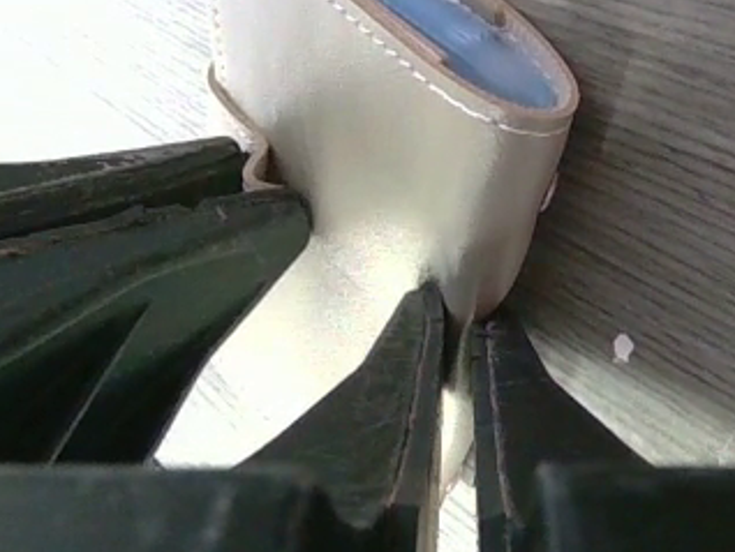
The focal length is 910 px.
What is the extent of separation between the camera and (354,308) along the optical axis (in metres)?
0.163

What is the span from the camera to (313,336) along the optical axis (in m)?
0.185

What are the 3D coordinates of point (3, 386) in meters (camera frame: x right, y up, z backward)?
(-0.044, -0.013, -0.117)

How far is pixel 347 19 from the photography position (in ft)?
0.407

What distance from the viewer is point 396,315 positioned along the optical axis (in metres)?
0.132

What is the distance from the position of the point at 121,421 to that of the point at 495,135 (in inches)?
3.05

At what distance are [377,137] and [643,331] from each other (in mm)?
47

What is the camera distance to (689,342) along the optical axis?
12.0 cm

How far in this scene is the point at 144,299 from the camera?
0.133 meters

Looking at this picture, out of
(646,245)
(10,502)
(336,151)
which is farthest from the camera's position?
(336,151)

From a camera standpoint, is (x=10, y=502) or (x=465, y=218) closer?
(x=10, y=502)

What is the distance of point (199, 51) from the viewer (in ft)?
0.695

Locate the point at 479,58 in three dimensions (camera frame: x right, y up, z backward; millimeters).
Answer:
(15, 29, -118)

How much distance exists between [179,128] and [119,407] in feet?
0.358

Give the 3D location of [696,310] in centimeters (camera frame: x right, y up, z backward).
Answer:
(4.4, -0.5, -11.7)

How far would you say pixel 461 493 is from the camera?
0.611 ft

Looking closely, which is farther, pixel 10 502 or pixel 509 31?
pixel 509 31

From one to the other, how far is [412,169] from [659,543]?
98 millimetres

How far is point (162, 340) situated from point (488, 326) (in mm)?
52

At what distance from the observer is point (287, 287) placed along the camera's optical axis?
0.603 feet

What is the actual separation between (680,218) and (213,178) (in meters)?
0.077

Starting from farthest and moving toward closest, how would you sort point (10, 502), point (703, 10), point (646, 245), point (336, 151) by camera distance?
point (336, 151) > point (646, 245) > point (703, 10) > point (10, 502)

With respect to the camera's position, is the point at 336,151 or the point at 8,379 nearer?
the point at 8,379
